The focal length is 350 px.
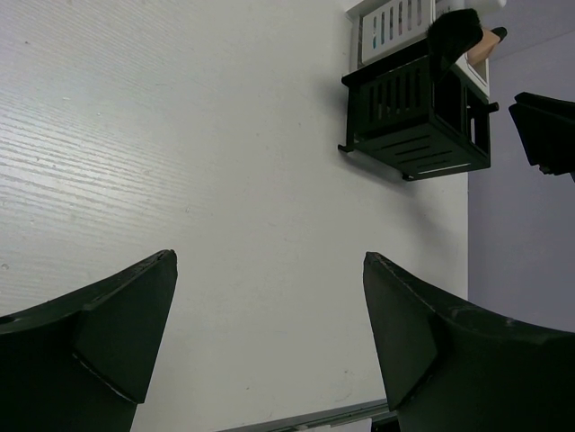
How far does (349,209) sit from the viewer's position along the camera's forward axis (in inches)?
19.31

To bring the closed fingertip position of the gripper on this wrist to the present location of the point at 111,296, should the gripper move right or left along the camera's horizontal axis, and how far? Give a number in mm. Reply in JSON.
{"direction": "left", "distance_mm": 40}

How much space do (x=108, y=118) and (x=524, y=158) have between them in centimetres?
80.3

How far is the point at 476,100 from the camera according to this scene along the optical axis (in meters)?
0.506

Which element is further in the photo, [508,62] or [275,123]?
[508,62]

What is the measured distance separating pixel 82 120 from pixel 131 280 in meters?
0.224

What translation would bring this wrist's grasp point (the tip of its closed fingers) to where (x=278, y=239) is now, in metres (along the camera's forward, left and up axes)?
(0.250, -0.002, -0.006)

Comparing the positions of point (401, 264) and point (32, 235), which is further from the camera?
point (401, 264)

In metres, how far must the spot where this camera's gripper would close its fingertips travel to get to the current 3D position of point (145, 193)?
0.195

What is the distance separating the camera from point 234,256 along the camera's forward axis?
0.360 meters

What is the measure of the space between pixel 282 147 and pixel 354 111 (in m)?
0.145

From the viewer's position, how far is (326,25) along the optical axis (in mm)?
489

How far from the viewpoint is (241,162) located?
374 mm

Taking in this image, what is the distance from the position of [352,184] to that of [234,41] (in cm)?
24.0

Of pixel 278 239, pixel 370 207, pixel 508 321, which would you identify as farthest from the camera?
pixel 370 207

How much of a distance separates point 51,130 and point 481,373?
0.994ft

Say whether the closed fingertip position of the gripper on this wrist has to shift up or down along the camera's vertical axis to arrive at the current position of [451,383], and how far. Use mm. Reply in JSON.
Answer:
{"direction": "down", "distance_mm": 17}

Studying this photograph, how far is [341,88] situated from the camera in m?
0.500

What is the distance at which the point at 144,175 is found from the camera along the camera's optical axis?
0.306 meters

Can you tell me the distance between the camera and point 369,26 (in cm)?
50.0

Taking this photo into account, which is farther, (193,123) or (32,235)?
(193,123)

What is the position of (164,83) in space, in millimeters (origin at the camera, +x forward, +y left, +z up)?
(325, 107, 126)

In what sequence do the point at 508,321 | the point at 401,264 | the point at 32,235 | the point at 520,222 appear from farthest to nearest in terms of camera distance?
the point at 520,222 > the point at 401,264 > the point at 32,235 > the point at 508,321

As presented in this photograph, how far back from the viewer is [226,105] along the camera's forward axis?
0.368m

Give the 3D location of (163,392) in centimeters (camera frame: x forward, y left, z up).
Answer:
(30.1, 10.1, -14.9)

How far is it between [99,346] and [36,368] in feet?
0.074

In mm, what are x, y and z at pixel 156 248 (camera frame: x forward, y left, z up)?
(308, 108, -26)
